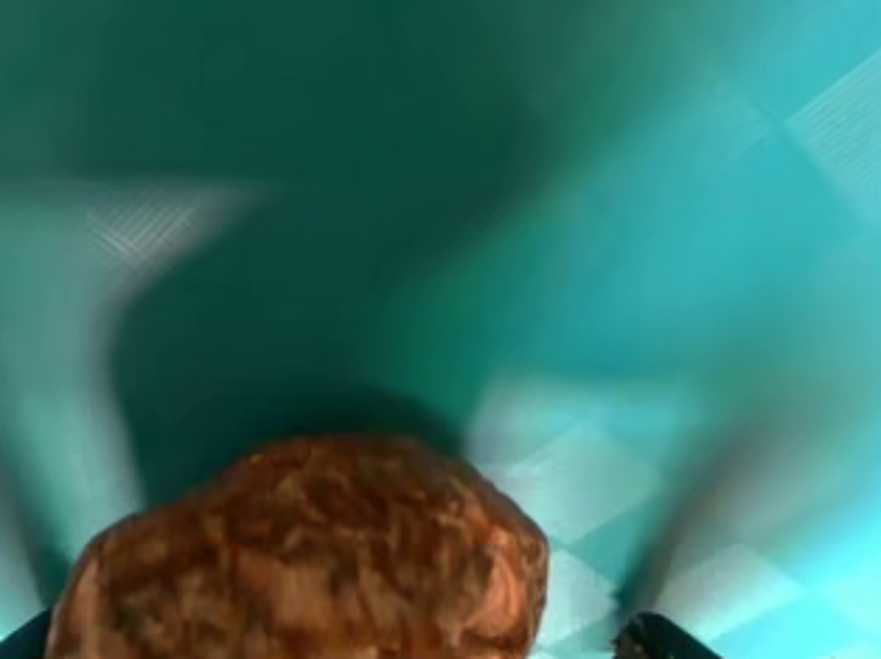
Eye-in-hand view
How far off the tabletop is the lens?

5.9 centimetres

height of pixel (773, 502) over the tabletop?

0.0 centimetres

